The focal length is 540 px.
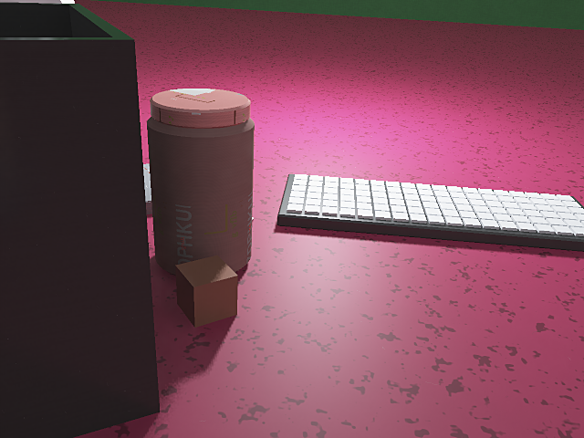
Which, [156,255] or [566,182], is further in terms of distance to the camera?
[566,182]

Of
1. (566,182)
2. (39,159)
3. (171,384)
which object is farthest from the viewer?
(566,182)

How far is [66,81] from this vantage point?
0.766 ft

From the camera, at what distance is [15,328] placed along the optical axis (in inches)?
10.58

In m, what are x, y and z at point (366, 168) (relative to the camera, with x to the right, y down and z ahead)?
(0.106, -0.072, 0.765)

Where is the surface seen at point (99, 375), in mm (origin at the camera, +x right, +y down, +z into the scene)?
(-108, 88, 302)

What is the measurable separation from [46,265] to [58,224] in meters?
0.022

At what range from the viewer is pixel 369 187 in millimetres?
650

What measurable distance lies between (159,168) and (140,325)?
0.168 m

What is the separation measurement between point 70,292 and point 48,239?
0.032m

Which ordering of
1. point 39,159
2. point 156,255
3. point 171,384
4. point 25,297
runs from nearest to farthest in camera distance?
1. point 39,159
2. point 25,297
3. point 171,384
4. point 156,255

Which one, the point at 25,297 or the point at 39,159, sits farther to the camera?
the point at 25,297

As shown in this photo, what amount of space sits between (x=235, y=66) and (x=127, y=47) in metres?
1.287

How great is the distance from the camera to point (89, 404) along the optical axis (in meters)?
0.307

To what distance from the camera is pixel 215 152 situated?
0.420 metres

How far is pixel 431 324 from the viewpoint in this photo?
16.95 inches

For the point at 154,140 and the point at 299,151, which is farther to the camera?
the point at 299,151

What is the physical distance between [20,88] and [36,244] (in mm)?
73

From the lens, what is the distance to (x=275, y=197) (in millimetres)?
650

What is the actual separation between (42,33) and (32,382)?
24.9 centimetres

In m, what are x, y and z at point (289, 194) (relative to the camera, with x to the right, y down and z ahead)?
(-0.003, -0.028, 0.624)

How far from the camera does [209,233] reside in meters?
0.447

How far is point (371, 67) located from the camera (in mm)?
1585
